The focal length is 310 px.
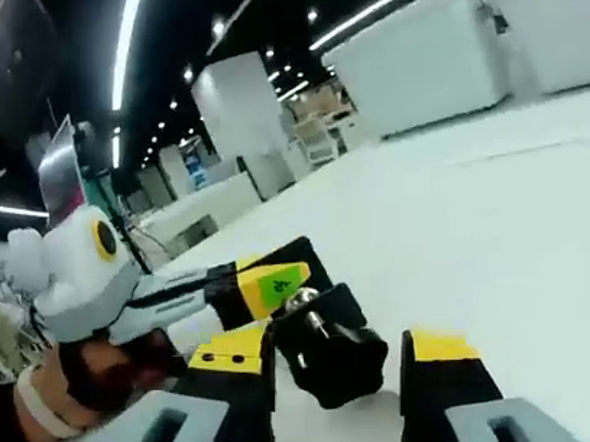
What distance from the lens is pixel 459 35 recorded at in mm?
454

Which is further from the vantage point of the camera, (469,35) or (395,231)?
(469,35)

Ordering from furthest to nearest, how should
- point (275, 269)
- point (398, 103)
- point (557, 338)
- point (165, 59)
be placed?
1. point (165, 59)
2. point (398, 103)
3. point (275, 269)
4. point (557, 338)

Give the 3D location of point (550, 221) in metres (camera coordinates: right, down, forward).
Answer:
(0.159, 0.006, 0.143)

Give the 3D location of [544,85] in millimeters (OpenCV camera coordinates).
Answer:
(469, -248, 393)

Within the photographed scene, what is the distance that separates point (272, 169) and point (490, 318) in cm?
380.8

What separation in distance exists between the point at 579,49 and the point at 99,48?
3671 mm

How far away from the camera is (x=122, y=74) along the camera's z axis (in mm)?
3041

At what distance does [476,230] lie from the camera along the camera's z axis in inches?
7.41

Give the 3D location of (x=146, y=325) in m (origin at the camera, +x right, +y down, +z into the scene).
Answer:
(-0.083, 0.059, 0.148)

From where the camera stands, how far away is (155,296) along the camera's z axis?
0.607 feet

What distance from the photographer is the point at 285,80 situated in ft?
15.77

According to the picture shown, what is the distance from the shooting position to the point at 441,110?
59.8 centimetres

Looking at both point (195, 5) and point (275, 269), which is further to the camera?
point (195, 5)

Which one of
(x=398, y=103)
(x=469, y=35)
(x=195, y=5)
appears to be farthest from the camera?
(x=195, y=5)

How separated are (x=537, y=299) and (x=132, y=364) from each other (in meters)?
0.23

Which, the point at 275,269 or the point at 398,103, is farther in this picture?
the point at 398,103

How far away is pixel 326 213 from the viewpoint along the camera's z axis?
402mm

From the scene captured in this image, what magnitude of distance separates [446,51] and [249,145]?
12.667ft

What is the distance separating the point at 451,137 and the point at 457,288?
0.39 metres

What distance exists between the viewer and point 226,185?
2068 mm

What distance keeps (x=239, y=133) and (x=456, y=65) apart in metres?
3.90

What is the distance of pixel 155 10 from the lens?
253.9 centimetres
